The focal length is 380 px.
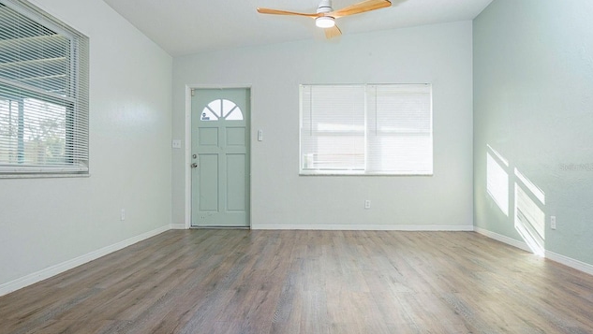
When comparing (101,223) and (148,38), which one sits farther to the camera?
(148,38)

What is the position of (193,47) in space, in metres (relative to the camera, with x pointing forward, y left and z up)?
(5.07, 1.39, 1.62)

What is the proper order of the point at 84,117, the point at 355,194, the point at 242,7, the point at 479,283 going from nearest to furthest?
the point at 479,283
the point at 84,117
the point at 242,7
the point at 355,194

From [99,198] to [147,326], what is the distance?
6.87 feet

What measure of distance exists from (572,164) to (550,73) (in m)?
0.89

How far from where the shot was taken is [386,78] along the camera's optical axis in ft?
17.2

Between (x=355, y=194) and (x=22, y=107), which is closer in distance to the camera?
(x=22, y=107)

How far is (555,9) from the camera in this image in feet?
11.3

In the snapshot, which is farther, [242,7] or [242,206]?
[242,206]

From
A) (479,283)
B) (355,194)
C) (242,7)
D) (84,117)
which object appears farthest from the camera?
(355,194)

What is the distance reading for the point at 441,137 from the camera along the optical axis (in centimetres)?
519

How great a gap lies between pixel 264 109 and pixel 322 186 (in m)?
1.35

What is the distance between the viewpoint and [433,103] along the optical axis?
521cm

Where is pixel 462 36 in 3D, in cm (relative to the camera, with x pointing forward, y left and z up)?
(519, -230, 182)

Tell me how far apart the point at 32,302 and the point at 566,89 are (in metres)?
4.37

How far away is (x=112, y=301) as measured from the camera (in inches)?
90.3

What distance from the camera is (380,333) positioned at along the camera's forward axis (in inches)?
71.7

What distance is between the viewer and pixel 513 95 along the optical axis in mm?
4134

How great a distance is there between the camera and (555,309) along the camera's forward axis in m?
2.15

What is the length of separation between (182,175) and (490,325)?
4333mm

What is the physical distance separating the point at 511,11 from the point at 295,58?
266cm

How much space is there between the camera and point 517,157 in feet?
13.3

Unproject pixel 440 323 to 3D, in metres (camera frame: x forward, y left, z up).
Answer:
(1.95, -0.75, -0.81)
